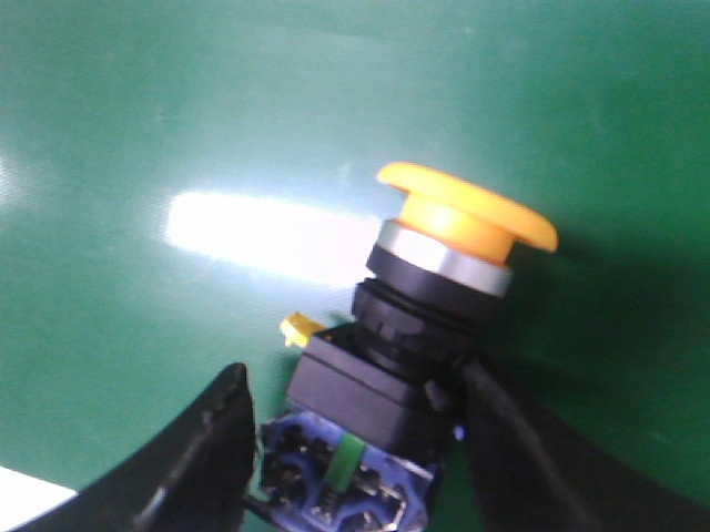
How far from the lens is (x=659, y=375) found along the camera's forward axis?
0.128 m

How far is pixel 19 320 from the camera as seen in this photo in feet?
0.532

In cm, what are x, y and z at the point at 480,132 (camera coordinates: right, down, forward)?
(3.3, -3.0, 13.8)

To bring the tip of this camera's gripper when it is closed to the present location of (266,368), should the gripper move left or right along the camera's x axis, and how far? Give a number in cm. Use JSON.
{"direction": "left", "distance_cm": 2.6}

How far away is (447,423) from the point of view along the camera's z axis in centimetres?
10.2

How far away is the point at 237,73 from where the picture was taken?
0.498 ft

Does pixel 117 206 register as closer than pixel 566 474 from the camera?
No

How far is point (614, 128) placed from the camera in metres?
0.132

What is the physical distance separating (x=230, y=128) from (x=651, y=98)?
0.107 meters

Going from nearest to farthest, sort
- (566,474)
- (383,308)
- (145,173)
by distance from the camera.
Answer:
1. (566,474)
2. (383,308)
3. (145,173)

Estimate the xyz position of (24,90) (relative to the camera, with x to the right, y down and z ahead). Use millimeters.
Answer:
(-98, -49, 165)

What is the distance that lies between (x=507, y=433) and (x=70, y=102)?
0.492 feet

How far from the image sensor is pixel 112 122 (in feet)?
0.522

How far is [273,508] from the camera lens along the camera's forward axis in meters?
0.102

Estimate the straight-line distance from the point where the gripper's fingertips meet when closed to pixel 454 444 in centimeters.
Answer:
3.4

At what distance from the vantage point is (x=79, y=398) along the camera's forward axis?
15.7 cm

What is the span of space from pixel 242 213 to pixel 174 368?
0.154ft

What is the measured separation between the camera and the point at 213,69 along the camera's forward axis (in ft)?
0.503

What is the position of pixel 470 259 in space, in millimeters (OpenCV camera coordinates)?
(20, 1, 93)

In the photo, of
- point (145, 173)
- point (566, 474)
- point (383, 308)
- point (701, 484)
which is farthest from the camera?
point (145, 173)

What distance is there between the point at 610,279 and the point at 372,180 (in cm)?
6.3

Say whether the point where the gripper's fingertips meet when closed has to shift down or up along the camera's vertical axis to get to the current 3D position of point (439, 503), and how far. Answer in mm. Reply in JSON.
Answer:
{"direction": "down", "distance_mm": 30}

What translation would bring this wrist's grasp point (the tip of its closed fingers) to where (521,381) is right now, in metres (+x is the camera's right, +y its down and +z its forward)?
(0.039, 0.000, 0.017)

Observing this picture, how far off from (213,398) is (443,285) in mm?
45

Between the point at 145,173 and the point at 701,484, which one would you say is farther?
the point at 145,173

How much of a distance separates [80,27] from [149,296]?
0.270 feet

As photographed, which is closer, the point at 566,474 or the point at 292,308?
the point at 566,474
